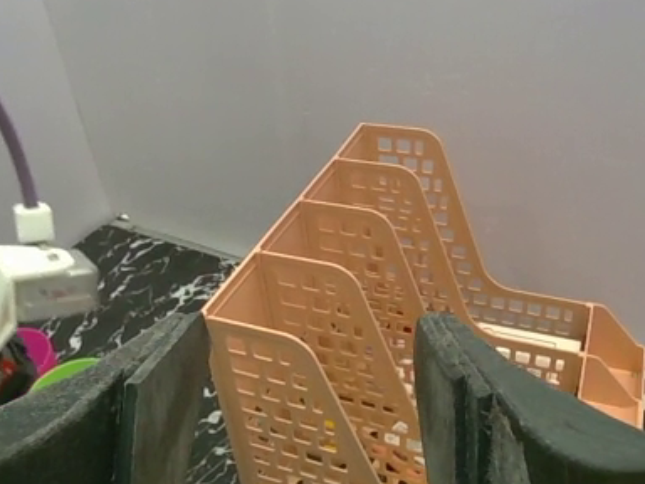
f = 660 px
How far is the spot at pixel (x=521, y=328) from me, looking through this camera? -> about 74.6 cm
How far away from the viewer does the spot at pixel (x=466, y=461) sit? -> about 10.0 cm
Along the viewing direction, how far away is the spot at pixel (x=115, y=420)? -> about 9.3 cm
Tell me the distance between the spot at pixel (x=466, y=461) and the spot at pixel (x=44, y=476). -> about 6.1 cm
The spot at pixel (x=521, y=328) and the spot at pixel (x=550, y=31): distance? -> about 32.3 cm
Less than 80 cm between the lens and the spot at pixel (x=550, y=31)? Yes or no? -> yes
